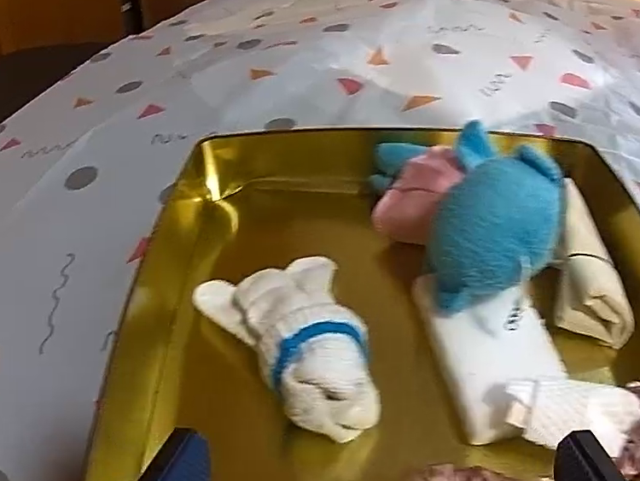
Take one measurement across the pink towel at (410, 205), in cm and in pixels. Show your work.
Physical size ~ 6.3 cm
Edge pixels: (391, 239), (445, 147)
Size in pixels = sqrt((445 - 391)**2 + (239 - 147)**2) = 107 px
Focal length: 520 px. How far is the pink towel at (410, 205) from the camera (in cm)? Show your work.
Distance = focal length * physical size / size in pixels = 520 * 6.3 / 107 = 30.6 cm
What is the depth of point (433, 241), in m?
0.252
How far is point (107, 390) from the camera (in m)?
0.187
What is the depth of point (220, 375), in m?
0.255
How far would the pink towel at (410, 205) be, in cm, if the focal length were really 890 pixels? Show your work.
Distance = focal length * physical size / size in pixels = 890 * 6.3 / 107 = 52.4 cm
